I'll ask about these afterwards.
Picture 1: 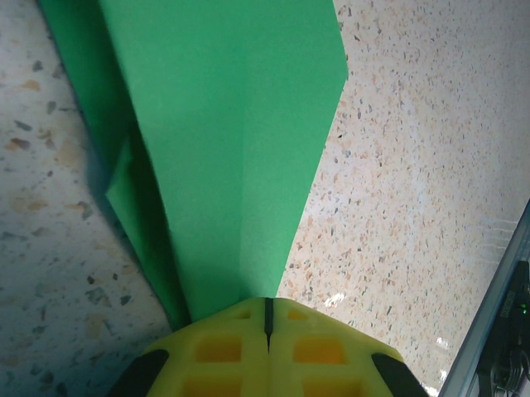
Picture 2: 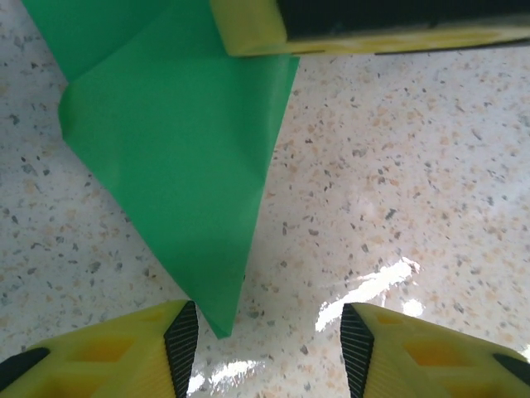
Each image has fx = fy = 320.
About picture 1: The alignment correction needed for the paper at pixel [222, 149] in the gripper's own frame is 1 cm left and 5 cm up.
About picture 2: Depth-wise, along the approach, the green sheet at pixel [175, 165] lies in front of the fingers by 4 cm.
